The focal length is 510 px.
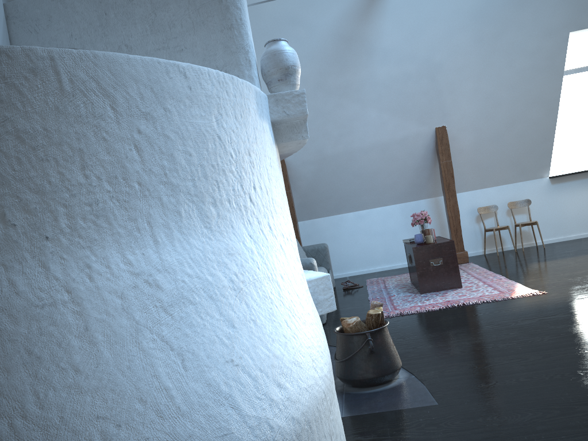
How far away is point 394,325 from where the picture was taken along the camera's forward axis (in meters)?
4.11

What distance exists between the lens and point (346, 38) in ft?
19.6

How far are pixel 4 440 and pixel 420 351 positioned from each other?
2606 millimetres

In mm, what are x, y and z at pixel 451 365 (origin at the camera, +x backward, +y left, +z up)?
(-2903, -895, -826)

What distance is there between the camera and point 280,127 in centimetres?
259

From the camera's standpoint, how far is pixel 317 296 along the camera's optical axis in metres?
2.73

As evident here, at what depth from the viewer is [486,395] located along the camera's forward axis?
2.39 m

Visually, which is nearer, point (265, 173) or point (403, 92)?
point (265, 173)

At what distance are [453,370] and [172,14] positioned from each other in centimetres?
237

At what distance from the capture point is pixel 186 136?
1.76 meters

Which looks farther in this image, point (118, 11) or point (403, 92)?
point (403, 92)

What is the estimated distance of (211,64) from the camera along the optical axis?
2.45 meters

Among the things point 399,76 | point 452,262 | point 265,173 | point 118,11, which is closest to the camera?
point 265,173

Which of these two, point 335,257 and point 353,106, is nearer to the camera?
point 353,106

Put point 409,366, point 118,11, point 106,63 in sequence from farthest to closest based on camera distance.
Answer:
1. point 409,366
2. point 118,11
3. point 106,63

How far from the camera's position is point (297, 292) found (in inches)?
80.5

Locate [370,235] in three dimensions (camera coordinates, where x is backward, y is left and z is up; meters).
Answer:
(-7.70, -1.15, -0.23)

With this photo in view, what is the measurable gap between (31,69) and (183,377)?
96 cm

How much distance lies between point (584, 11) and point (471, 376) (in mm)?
5104

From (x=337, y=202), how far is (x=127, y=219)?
6.15 metres

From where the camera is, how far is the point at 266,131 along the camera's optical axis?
2.32 m

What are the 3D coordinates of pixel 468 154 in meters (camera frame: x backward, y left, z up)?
(-7.08, -2.43, 0.92)

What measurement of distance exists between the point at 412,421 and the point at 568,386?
74 cm
